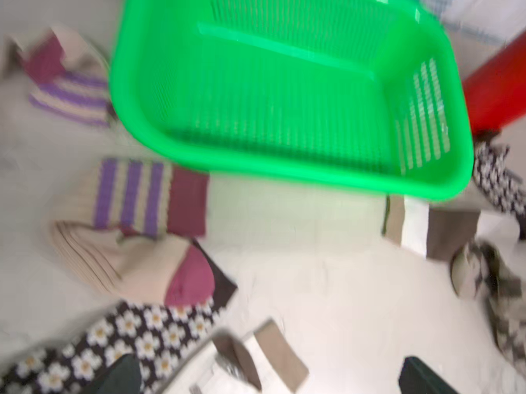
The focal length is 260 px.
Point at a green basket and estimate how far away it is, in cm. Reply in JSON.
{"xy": [311, 88], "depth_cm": 37.1}
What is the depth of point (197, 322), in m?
0.252
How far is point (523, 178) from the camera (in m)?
0.463
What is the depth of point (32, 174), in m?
0.254
